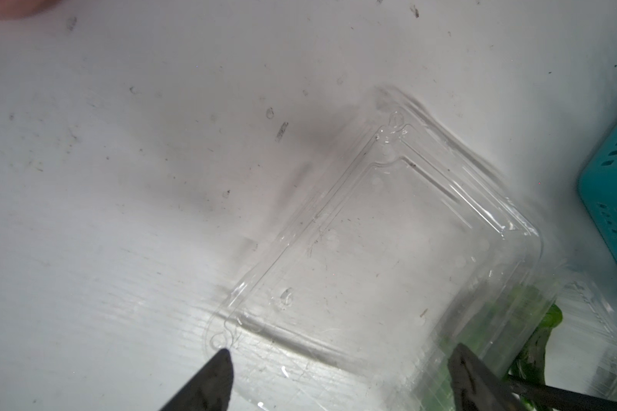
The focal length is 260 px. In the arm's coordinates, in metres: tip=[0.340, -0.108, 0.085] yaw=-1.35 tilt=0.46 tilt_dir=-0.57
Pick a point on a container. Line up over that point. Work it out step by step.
Container: at (403, 261)
Where the gripper would land: (299, 284)
Gap right in the picture ≈ 0.073 m
Gap up in the picture ≈ 0.006 m
Picture right, in the arm's axes = (cos(yaw), sin(yaw)) = (cos(-1.35), sin(-1.35)) = (0.219, -0.976)
Picture up, in the arm's axes = (-sin(yaw), cos(yaw)) = (0.976, 0.219)
Move = gap right * picture right + gap up * picture up = 0.073 * (0.219, -0.976) + 0.006 * (0.976, 0.219) = (0.022, -0.070) m
Goal = tip + move = (0.340, -0.108) + (0.022, -0.070) = (0.362, -0.178) m
Distance to move = sqrt(0.022^2 + (-0.070)^2) = 0.073 m
Already lined up (within 0.02 m)? 0.073 >= 0.02, so no
